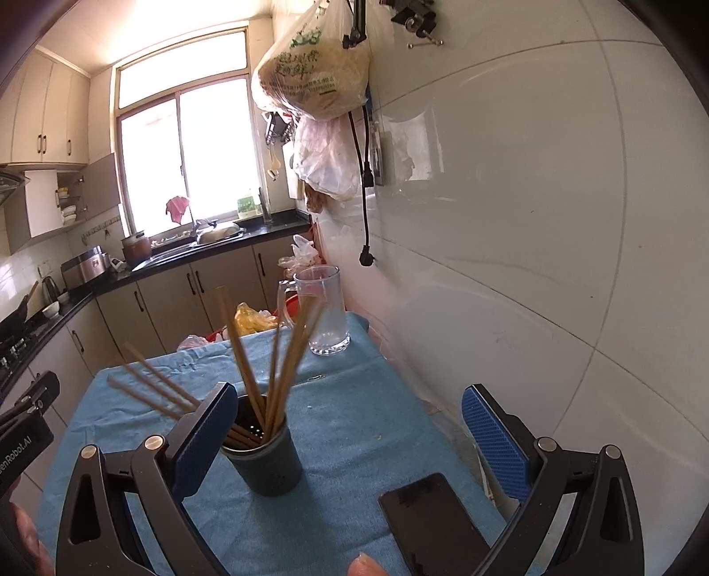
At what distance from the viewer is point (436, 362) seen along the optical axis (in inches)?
20.75

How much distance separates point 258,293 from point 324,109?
1175 millimetres

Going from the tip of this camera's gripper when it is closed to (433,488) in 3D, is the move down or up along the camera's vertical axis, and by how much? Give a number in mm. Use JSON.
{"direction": "down", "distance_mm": 160}

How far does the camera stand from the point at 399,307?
63.8 centimetres

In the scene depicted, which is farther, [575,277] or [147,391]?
[147,391]

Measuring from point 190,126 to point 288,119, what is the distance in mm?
1365

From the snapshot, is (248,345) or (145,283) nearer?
(248,345)

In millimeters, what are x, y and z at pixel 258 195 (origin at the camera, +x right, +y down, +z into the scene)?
(-654, -793, 1756)

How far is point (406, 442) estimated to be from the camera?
31.0cm

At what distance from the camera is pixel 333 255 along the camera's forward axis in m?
1.142

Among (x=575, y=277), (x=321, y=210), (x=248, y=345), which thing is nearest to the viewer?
(x=575, y=277)

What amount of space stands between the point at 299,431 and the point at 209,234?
4.725ft

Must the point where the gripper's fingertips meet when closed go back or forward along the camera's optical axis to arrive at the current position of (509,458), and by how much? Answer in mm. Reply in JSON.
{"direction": "back", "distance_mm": 65}

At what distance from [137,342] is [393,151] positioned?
1.736m

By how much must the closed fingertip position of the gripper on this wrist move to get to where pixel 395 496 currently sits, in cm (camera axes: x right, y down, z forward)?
(4.7, 16.6, 10.8)

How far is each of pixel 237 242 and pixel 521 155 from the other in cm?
138.2

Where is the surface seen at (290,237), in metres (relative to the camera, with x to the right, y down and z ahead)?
(-0.318, -0.374, 1.422)

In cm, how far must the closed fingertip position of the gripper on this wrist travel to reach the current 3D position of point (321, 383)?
31.8

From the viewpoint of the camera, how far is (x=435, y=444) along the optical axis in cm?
29.8

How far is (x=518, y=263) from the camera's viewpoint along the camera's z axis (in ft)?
0.900

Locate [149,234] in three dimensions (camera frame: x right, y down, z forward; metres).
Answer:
(-1.537, -0.559, 1.631)

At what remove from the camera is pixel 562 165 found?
173 mm

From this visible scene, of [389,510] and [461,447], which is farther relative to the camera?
[461,447]

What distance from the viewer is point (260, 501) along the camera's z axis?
246mm

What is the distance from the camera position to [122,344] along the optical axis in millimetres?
1279

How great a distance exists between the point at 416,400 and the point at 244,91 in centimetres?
222.9

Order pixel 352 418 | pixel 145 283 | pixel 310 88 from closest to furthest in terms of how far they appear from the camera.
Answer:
pixel 352 418 < pixel 310 88 < pixel 145 283
